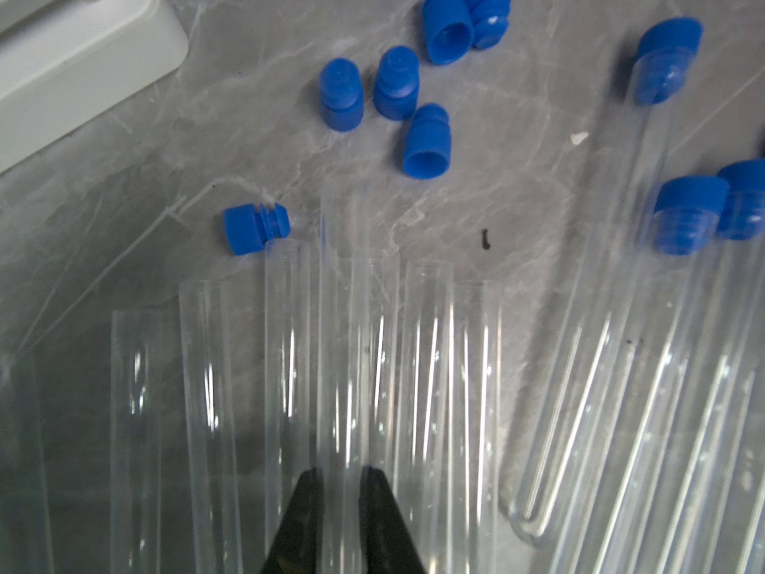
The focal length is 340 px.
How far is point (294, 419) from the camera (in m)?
0.118
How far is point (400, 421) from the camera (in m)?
0.116
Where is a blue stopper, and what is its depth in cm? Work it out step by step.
Position in the image: (429, 136)
Endpoints: (406, 138), (451, 144)
Size in pixels = √((451 - 406)² + (144 - 138)²) = 45 px
Actual size ≈ 1.5 cm
Distance = focal length · actual size / size in pixels = 340 · 1.5 / 45 = 11.3 cm
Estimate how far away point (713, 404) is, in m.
0.108
